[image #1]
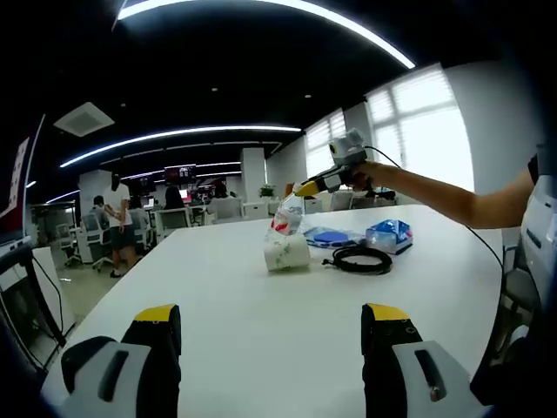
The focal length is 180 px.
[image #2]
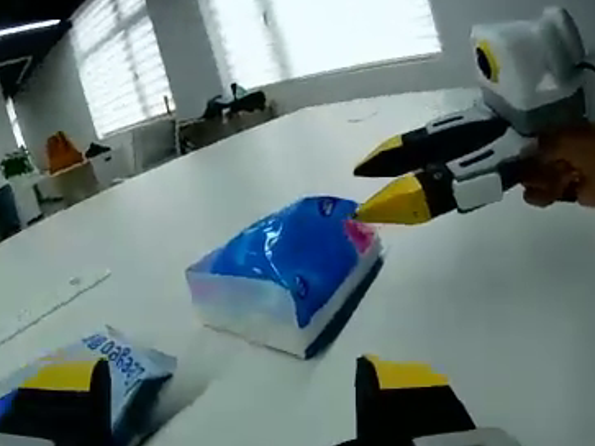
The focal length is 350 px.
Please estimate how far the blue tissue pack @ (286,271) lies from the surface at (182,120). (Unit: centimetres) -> 350.6
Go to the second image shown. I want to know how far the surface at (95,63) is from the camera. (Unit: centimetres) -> 373.6
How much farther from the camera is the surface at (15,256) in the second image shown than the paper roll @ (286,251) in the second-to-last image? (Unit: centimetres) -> 18.6
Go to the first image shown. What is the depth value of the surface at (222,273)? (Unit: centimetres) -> 36.3
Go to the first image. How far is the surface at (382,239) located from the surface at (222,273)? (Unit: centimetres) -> 39.3
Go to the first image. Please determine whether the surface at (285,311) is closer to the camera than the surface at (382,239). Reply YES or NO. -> YES
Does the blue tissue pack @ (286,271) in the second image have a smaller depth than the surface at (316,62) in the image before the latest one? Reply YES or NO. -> YES
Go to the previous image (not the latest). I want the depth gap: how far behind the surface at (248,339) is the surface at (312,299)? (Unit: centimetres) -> 8.0
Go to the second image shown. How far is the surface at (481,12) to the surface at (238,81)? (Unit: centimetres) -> 207.7
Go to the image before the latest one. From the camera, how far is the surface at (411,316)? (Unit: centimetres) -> 16.7
